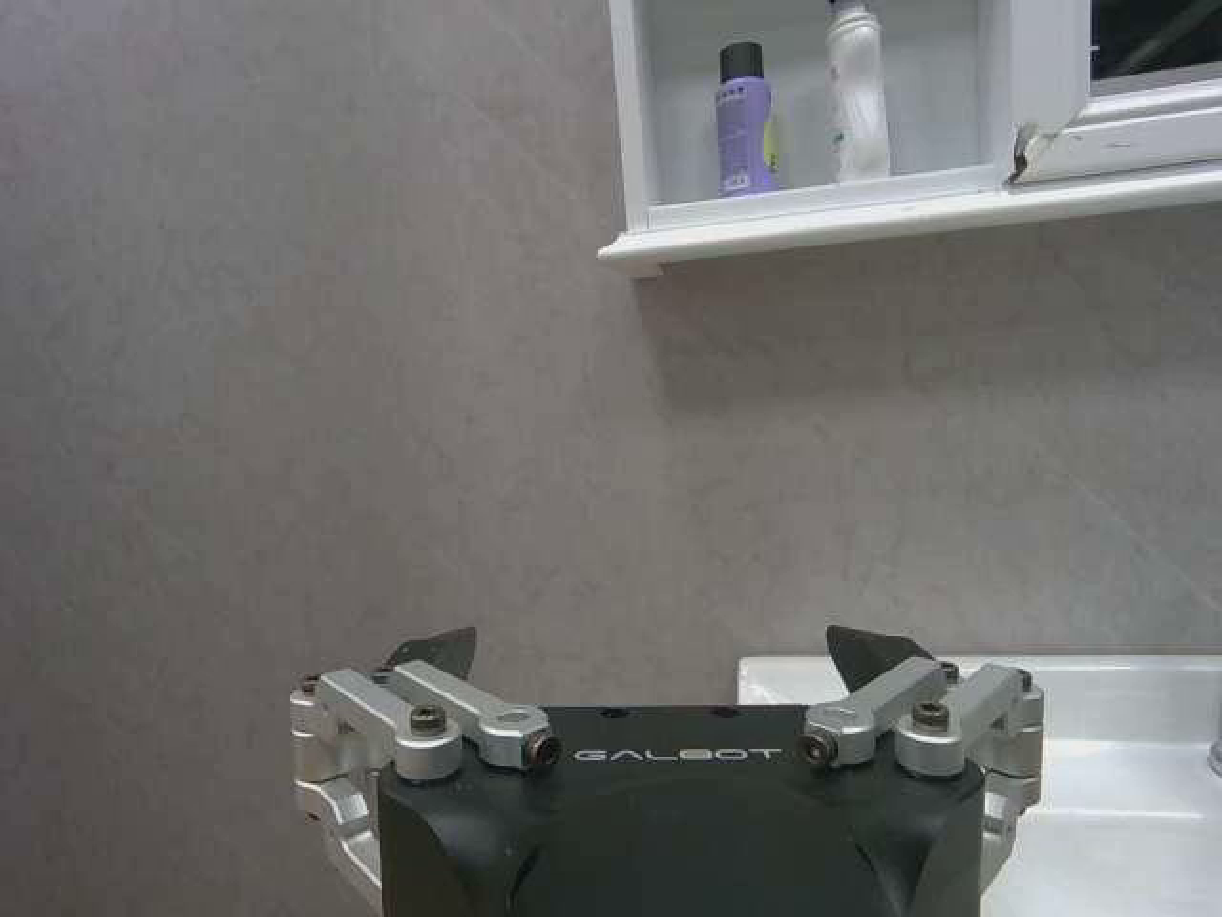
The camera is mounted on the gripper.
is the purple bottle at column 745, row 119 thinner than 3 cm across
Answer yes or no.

no

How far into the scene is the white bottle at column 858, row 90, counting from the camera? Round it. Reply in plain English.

55 cm.

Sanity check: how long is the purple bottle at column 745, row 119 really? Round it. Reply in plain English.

About 12 cm.

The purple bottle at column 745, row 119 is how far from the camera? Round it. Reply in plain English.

It's 58 cm away.

